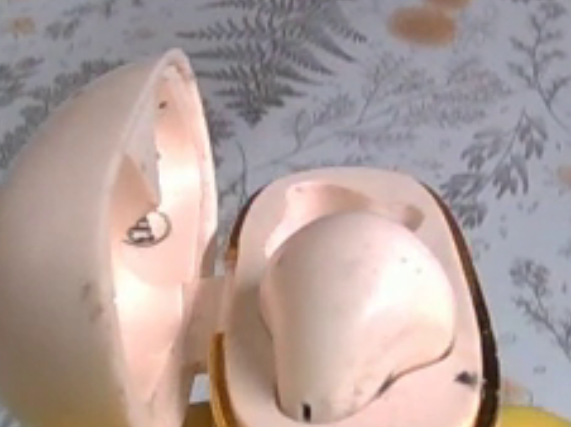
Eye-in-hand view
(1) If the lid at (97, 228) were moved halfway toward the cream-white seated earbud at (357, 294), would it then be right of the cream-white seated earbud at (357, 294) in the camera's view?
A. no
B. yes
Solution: A.
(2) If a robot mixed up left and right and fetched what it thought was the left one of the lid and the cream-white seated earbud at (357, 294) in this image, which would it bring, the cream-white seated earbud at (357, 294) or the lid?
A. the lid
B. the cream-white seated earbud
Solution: B.
